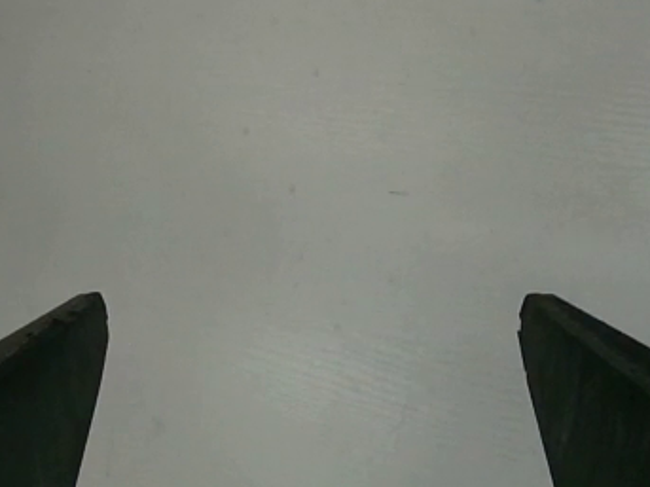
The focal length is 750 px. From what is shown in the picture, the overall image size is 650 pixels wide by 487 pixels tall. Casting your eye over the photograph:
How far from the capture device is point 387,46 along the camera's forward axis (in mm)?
376

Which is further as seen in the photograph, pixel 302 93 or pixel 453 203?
pixel 302 93

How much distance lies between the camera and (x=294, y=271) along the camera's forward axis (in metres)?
0.403

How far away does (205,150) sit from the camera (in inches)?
17.01

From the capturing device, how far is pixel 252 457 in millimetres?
416

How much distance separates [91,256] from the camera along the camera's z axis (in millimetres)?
475

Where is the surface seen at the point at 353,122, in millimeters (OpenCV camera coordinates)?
(15, -63, 385)

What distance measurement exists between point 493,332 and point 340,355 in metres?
0.082

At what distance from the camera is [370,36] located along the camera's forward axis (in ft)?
1.249

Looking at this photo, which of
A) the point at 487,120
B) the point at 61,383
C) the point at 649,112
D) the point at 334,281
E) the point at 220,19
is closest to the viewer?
the point at 61,383

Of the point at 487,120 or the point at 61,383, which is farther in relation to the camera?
the point at 487,120

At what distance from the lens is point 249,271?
417 millimetres

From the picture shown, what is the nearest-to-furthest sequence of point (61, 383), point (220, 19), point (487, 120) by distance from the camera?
point (61, 383), point (487, 120), point (220, 19)

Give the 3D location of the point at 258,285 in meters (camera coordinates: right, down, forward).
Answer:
(-0.037, 0.023, 0.414)

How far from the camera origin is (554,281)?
1.107 feet

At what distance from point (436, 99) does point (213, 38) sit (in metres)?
0.146

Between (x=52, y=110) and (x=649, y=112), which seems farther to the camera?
(x=52, y=110)

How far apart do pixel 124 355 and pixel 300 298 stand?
132 millimetres

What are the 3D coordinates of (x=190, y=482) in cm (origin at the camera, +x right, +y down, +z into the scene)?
(-7.8, 13.7, 43.7)

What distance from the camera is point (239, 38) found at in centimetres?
42.1

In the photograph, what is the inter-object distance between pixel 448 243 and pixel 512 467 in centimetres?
10.6

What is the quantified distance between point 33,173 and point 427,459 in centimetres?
32.1

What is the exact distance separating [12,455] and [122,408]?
1.230 ft
